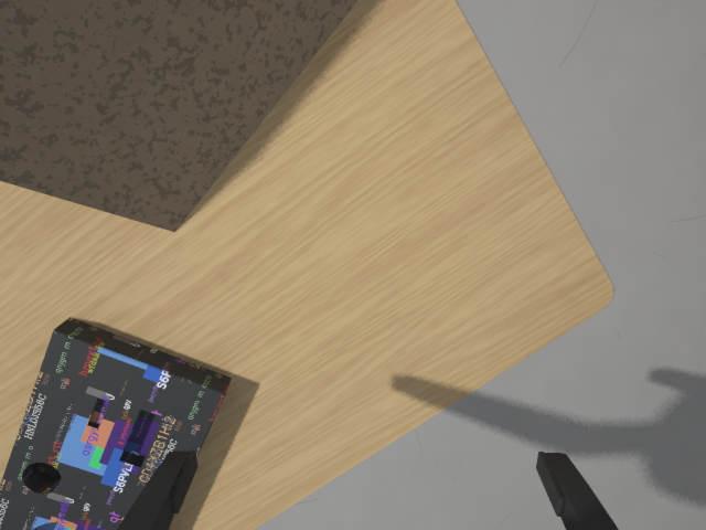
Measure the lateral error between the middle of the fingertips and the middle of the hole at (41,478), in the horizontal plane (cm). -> 15 cm
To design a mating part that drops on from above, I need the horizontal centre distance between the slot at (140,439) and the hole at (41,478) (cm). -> 5 cm
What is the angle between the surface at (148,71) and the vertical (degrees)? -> 37°
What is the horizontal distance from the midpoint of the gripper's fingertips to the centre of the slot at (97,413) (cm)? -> 11 cm
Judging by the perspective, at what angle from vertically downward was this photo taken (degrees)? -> 16°
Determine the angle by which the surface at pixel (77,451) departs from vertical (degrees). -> 90°
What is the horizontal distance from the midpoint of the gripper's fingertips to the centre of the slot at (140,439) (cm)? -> 10 cm
